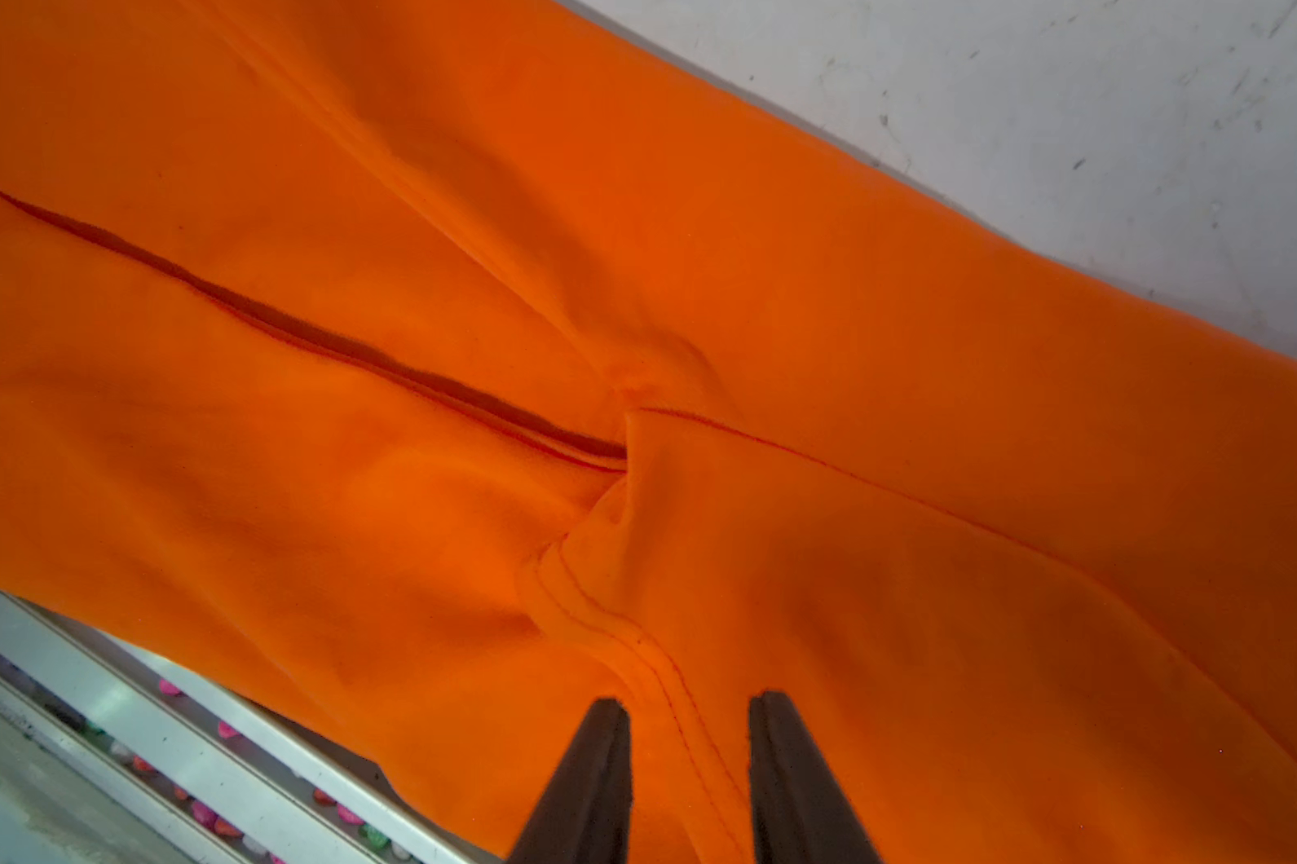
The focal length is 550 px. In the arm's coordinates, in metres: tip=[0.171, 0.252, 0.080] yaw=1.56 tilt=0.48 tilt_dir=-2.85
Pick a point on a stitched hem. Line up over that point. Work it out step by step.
Stitched hem: pixel (655, 655)
Spot straight below the gripper: (716, 621)
Offset right in the picture ≈ -0.016 m
Offset up in the picture ≈ -0.009 m
Picture right, in the arm's axes = (cos(yaw), sin(yaw)) = (cos(1.56), sin(1.56)) = (0.011, 1.000)
Picture up, in the arm's axes = (-sin(yaw), cos(yaw)) = (-1.000, 0.011)
Move = offset right * picture right + offset up * picture up = -0.016 * (0.011, 1.000) + (-0.009) * (-1.000, 0.011) = (0.009, -0.016) m
Goal = tip + move = (0.171, 0.252) + (0.009, -0.016) = (0.180, 0.236) m
Length of the move = sqrt(0.009^2 + (-0.016)^2) = 0.018 m
Lined up before moving (within 0.02 m)? 0.018 < 0.02, so yes
